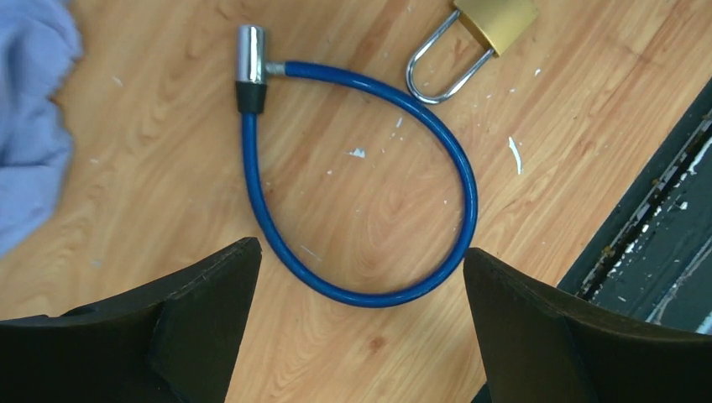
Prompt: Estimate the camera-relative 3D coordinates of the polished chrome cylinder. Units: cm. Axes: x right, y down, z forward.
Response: (-8.0, -12.1, 25.6)

